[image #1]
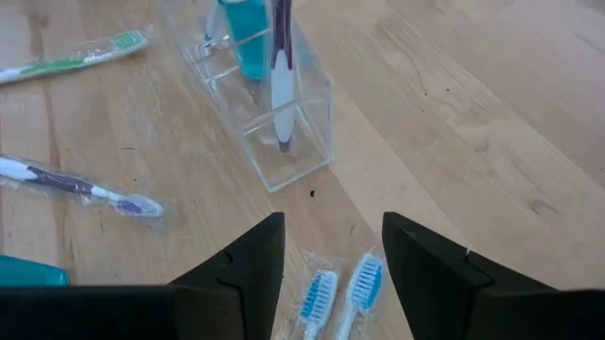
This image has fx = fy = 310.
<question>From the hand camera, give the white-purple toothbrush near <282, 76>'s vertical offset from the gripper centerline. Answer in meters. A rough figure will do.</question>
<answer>Just 0.04 metres up.</answer>
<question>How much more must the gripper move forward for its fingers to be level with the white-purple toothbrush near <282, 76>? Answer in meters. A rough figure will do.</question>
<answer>0.10 metres in the pointing direction.</answer>
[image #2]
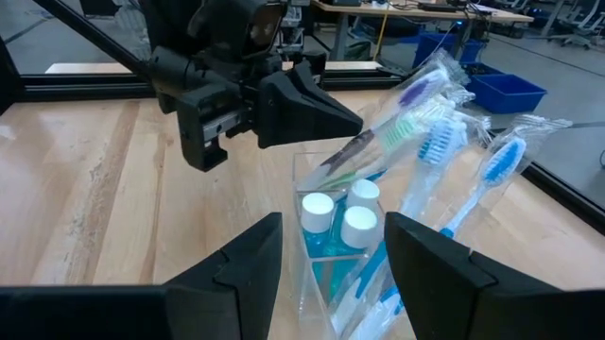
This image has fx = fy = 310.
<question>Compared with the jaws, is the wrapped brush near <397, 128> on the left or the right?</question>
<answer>I'd say right.</answer>
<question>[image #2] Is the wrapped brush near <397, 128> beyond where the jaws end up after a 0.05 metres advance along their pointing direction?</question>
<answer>Yes.</answer>
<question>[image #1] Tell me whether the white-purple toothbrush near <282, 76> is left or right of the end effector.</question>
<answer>Going by the photo, left.</answer>
